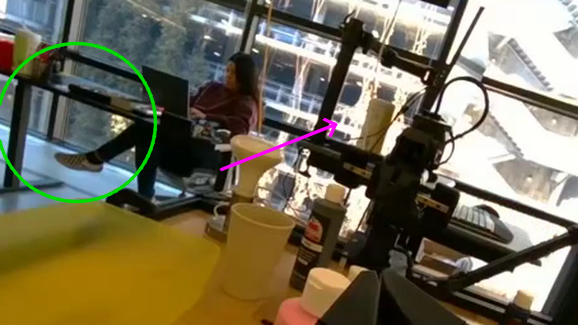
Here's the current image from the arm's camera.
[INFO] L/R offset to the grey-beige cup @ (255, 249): Left 113 millimetres
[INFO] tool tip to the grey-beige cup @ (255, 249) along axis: 369 millimetres
